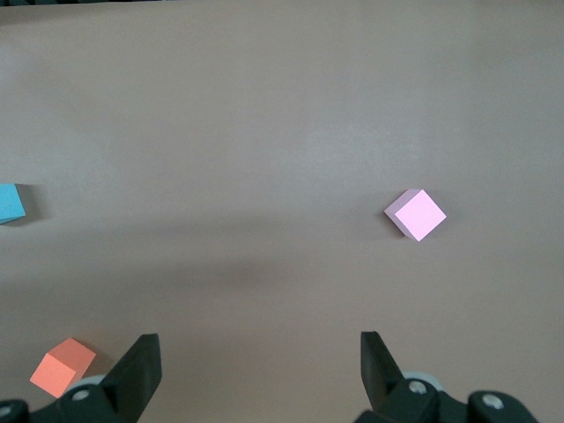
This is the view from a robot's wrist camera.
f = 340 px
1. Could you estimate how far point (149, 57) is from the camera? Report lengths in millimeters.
Its depth is about 587 mm.
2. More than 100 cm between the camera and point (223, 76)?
no
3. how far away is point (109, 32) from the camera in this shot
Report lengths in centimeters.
It's about 58.5 cm away.
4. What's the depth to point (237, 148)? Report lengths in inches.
Point (237, 148) sits about 23.5 in away.
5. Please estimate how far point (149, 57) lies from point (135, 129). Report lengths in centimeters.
approx 12.7 cm
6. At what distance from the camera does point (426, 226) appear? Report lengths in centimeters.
53.7 cm, roughly.
